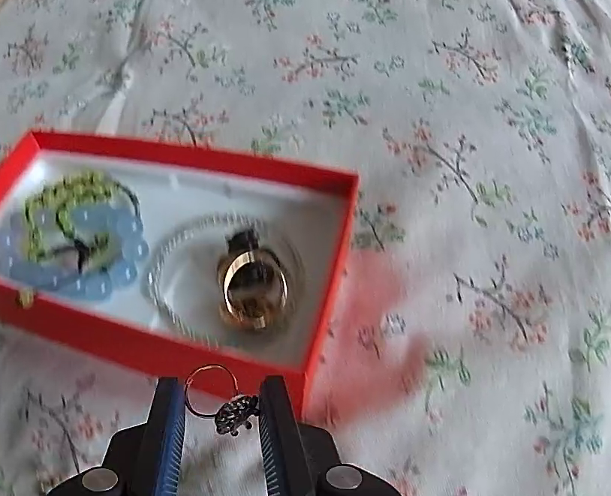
Under 5 in from the camera, the bedspread at [576, 217]? (Y/N)
N
how far apart the bedspread at [576, 217] and point [608, 385]
4.0 in
Tell me the distance between the camera and point [608, 385].
7.4 in
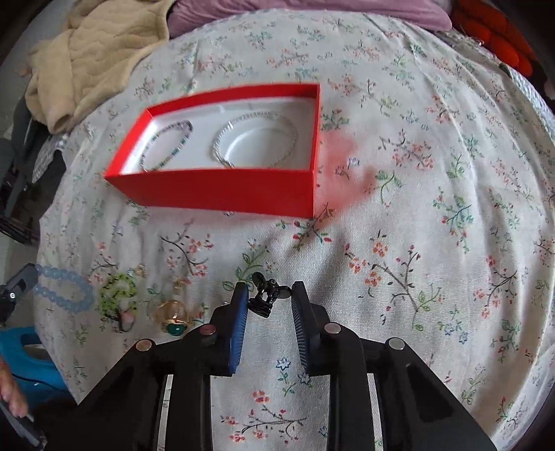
Under 11 in from the camera, the green stone at [175, 329]? (Y/N)
Y
how far apart the red box at [222, 189] and the green stone at [175, 329]
4.4 in
Tell me the distance between the camera and the red box at [222, 189].
5.4 in
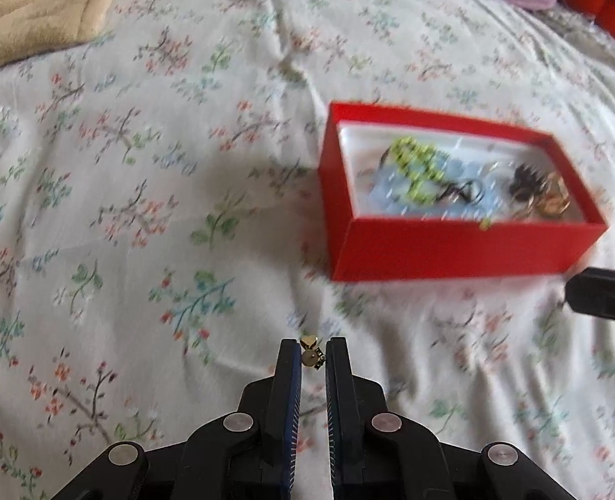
Under 4 in from the camera, the floral bedspread at [115, 222]? (Y/N)
N
how far apart the red box at [457, 252] and the floral bedspread at [115, 222]
8.1 in
Tell me the distance between the camera and the red box at [457, 252].
7.4 in
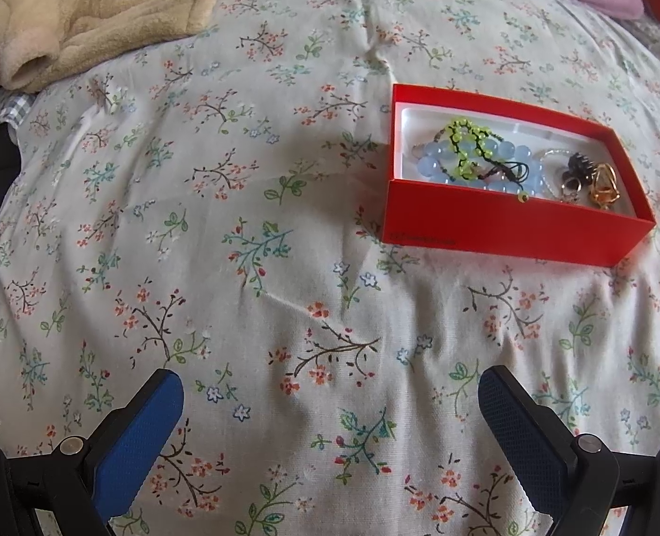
Under 4 in from the camera, the red box at [497, 224]? (Y/N)
N
how far apart the red box at [497, 224] and point [132, 51]
19.2 in
Tell me the distance between the camera and point [460, 427].
6.3 in
